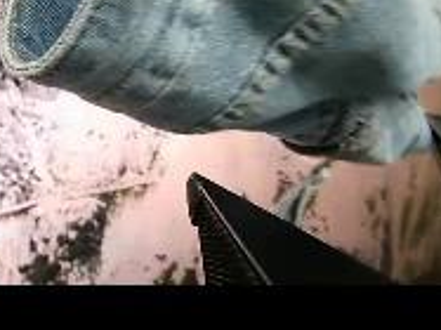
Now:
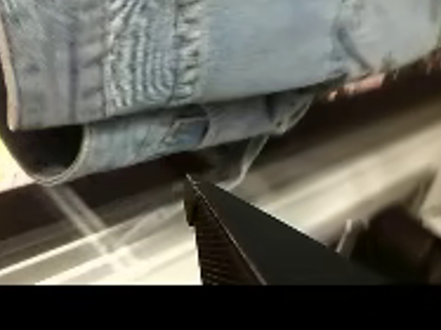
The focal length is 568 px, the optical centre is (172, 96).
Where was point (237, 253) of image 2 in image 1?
on the gripper
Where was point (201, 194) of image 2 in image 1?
on the gripper
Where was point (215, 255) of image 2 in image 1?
on the gripper
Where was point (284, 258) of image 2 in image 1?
on the gripper
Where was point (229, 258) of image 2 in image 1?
on the gripper
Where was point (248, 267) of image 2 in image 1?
on the gripper
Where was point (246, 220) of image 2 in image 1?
on the gripper
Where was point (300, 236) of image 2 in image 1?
on the gripper
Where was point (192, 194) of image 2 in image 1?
on the gripper
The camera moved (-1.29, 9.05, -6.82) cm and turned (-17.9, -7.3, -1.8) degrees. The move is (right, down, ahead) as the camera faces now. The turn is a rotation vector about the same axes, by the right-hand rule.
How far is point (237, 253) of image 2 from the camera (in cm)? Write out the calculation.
Same point in image 1: it moves with the camera, so can't triangulate
Depth ≈ 12.3 cm
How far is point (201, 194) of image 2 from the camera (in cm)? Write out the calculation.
Same point in image 1: it moves with the camera, so can't triangulate
Depth ≈ 14.7 cm
